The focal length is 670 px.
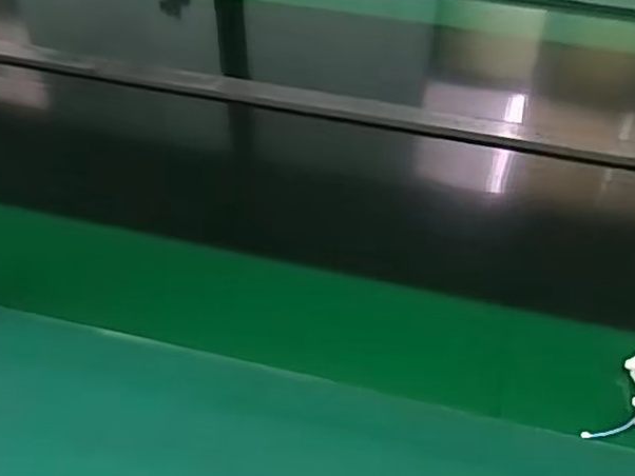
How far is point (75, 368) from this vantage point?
518 millimetres

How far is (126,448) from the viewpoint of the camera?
0.481 m

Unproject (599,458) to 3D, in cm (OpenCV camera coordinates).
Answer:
(20.4, 16.1, 45.6)

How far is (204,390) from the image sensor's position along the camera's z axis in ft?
1.683

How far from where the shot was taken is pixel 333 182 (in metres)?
1.709

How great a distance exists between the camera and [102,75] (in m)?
0.908

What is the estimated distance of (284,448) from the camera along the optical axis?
492 millimetres

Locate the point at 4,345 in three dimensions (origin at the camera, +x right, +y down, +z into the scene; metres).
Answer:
(-0.248, 0.090, 0.534)

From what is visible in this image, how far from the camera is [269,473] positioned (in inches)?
18.96

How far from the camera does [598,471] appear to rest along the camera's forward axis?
44.9 centimetres

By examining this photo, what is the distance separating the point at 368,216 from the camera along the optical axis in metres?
1.905
